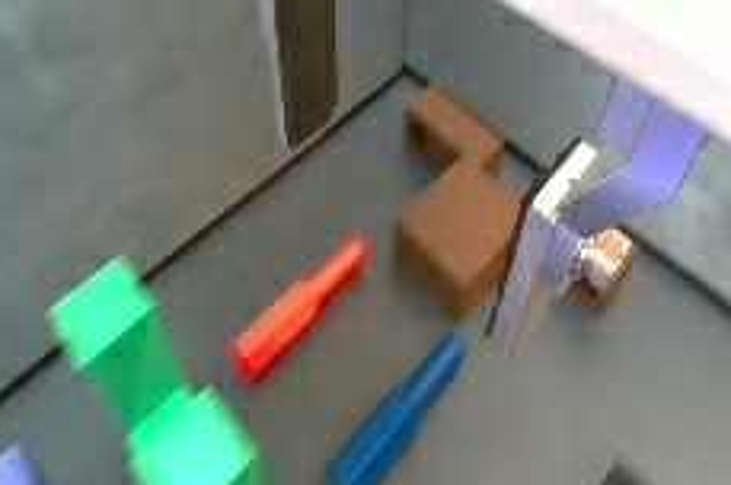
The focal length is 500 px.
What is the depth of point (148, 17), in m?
0.326
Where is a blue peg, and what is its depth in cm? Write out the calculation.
Position in the image: (394, 422)
Endpoints: (381, 405), (413, 431)
Span in the image = sqrt((413 - 381)^2 + (431 - 405)^2) = 41 px
True span: about 2.1 cm
Depth = focal length * true span / span in the image = 500 * 2.1 / 41 = 25.6 cm
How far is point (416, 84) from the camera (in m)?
0.445
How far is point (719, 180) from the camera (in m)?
0.319
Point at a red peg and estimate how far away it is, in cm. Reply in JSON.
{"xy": [298, 311], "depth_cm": 30.7}
